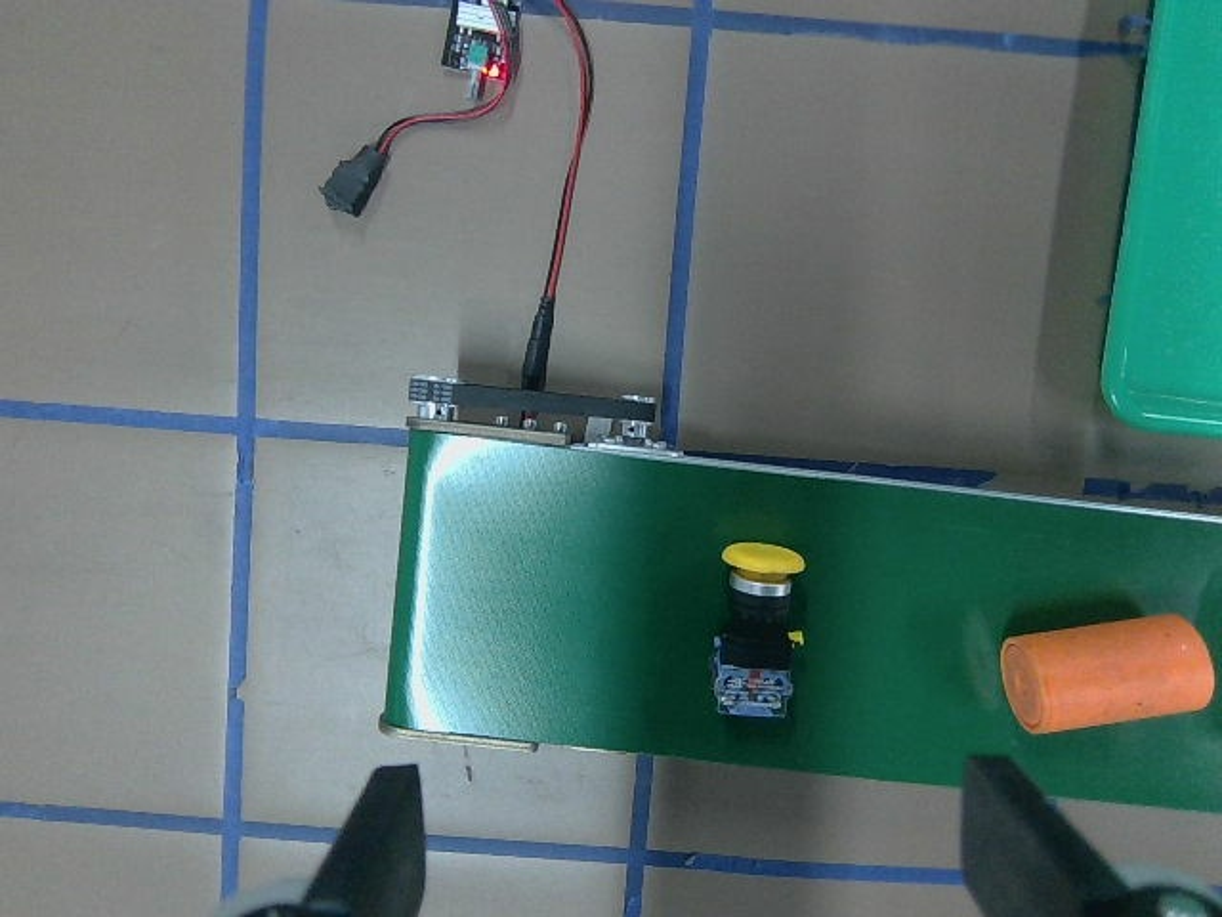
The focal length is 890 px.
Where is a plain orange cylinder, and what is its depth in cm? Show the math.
Location: (1142, 667)
Edge pixels: (1101, 625), (1115, 723)
Size in the image = √((1115 − 1101)² + (723 − 625)²) = 99 px
Actual size ≈ 4.6 cm
Distance from the camera = focal length × actual size ÷ size in the image = 890 × 4.6 ÷ 99 = 41.4 cm
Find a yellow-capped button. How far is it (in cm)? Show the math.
Location: (757, 562)
Edge pixels: (726, 562), (804, 562)
Size in the image = 804 − 726 = 78 px
Actual size ≈ 3.8 cm
Distance from the camera = focal length × actual size ÷ size in the image = 890 × 3.8 ÷ 78 = 43.4 cm
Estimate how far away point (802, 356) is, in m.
0.50
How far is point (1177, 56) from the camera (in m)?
0.47
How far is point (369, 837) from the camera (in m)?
0.12
